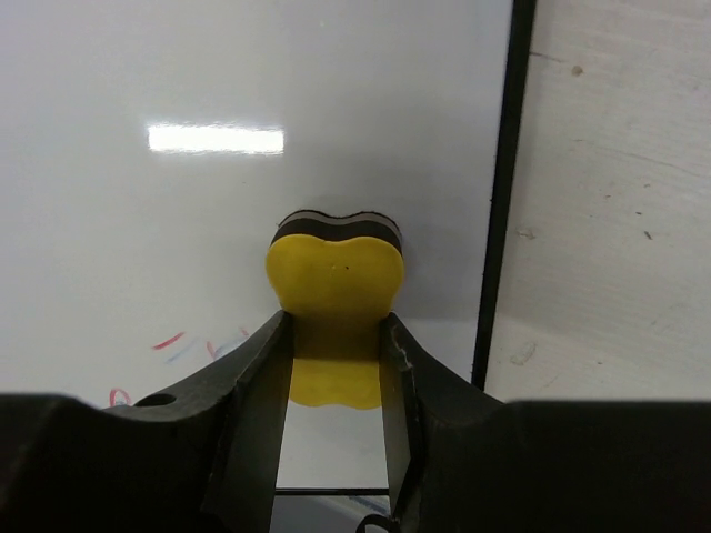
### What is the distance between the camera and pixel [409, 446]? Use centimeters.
7.1 cm

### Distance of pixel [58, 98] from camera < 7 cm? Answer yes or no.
no

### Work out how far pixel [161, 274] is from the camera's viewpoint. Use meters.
0.209 m

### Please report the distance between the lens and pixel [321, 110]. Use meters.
0.143 m

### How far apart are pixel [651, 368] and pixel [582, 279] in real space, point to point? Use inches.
1.7 in

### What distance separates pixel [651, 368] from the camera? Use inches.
5.8 in

